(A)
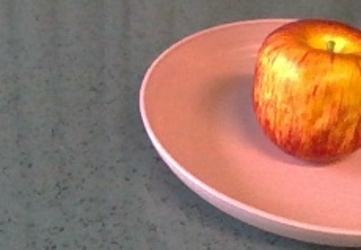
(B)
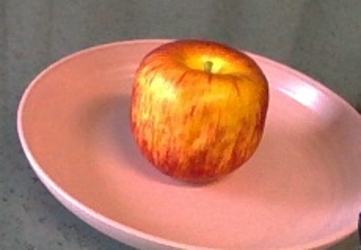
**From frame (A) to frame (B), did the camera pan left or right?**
right

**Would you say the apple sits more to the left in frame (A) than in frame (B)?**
no

